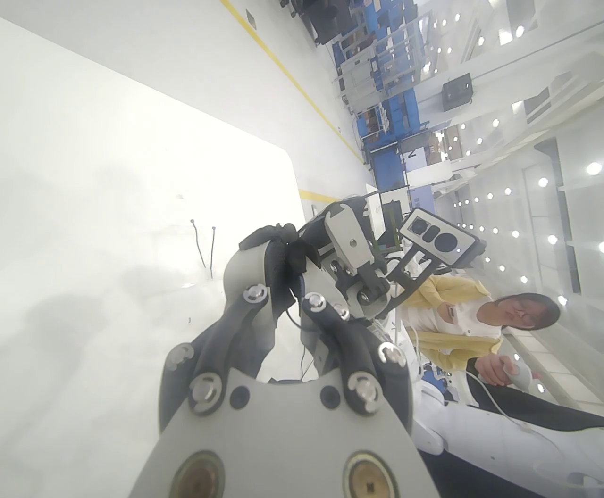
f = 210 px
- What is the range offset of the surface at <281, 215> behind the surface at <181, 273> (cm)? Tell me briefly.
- Looks like 30.0 centimeters.
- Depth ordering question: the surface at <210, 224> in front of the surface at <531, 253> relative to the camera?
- yep
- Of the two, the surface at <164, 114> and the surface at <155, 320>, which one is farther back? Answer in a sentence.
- The farther one is the surface at <164, 114>.
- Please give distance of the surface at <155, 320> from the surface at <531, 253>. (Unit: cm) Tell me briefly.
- ~995.8 centimeters
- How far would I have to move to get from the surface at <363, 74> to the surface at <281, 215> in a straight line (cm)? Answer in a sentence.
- That's roughly 552.6 centimeters.
